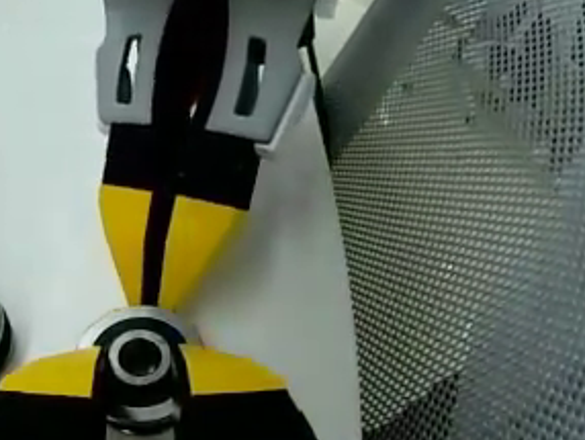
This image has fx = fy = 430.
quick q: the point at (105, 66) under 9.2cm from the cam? no
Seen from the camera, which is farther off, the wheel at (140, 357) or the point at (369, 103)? the point at (369, 103)
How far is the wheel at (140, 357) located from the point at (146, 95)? approximately 8.8cm
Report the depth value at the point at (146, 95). approximately 13.8cm
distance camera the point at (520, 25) approximately 17.1cm
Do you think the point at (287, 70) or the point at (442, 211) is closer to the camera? the point at (287, 70)
